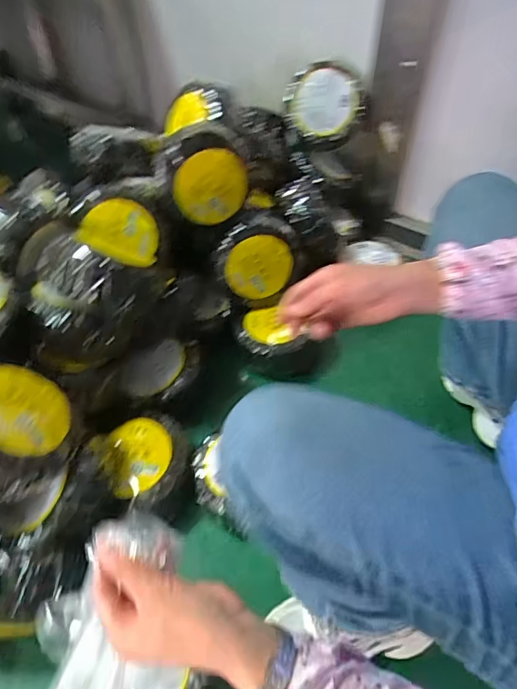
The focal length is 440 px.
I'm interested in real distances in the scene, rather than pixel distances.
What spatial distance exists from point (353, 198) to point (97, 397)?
3.048 feet

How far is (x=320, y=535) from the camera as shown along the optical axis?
376 millimetres

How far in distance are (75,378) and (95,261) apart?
22.0cm

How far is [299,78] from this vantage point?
110.0cm

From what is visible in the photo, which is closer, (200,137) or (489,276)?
(489,276)

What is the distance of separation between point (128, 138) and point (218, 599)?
3.151ft

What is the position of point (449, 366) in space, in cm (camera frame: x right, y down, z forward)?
(40.4, 4.7, 92.8)

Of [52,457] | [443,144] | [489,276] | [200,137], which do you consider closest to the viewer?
[489,276]

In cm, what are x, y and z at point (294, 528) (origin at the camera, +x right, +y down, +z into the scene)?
(3.1, 15.8, 38.1)

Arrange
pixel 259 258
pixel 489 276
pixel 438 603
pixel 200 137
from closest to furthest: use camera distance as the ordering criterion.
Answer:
pixel 438 603
pixel 489 276
pixel 200 137
pixel 259 258

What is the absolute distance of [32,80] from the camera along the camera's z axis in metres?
1.911

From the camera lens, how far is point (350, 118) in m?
1.103

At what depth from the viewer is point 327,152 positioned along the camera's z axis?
1161 mm

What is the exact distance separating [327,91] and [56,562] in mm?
1137

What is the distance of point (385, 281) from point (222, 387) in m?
0.623

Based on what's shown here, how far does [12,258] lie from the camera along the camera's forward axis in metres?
0.778

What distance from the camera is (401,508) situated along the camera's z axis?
0.371 metres

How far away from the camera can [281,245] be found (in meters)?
0.953

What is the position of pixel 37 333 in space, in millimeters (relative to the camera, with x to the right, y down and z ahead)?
(-367, -18, 735)

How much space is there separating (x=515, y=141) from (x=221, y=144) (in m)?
0.976

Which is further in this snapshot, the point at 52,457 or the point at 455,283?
the point at 52,457

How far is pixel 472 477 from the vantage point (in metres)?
0.421

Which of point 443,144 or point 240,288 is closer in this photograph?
point 240,288
